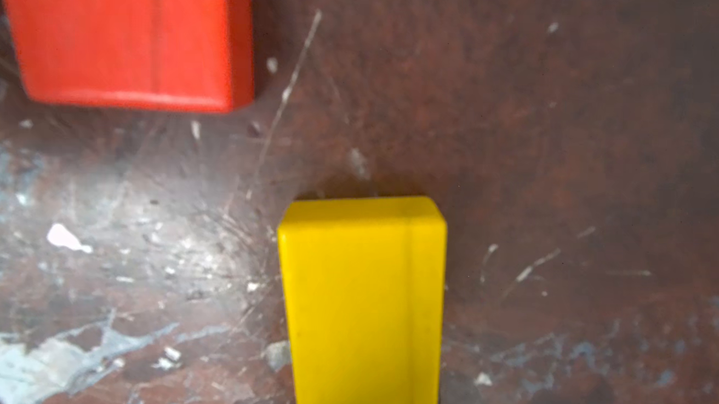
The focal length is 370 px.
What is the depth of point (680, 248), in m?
0.082
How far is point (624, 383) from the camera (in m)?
0.094
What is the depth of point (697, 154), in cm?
7.5
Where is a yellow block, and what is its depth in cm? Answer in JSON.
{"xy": [364, 249], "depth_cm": 6.5}
